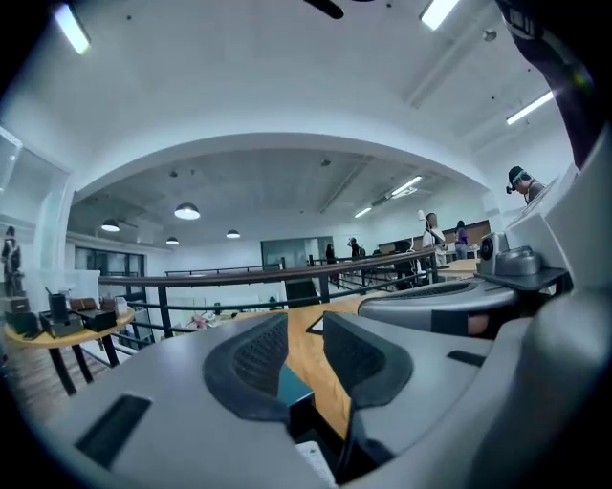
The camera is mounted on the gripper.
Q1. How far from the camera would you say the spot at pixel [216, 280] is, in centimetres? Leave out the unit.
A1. 97.4

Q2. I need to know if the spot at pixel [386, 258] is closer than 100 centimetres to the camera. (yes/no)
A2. No

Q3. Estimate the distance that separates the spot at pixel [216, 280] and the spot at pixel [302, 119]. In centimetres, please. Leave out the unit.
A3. 179.4

